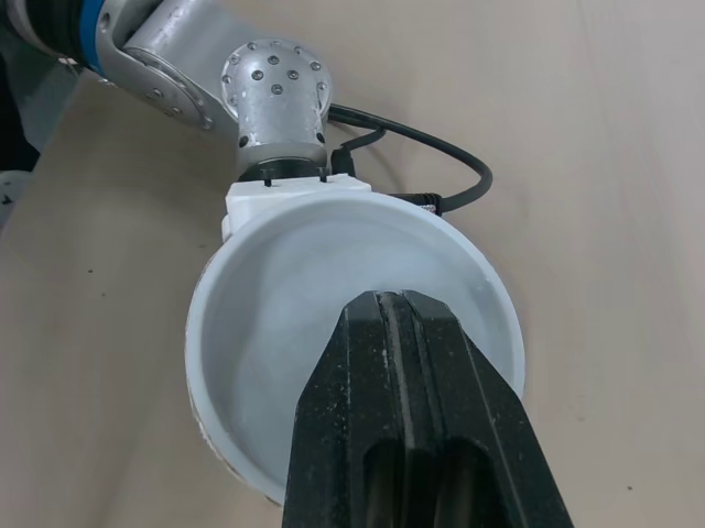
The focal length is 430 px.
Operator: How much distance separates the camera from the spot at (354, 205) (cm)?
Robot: ~10.1 centimeters
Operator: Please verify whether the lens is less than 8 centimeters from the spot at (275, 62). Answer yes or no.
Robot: no
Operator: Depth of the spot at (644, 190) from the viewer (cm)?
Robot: ~30.1 centimeters
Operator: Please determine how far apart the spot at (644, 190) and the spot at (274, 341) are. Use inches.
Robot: ~12.2 inches
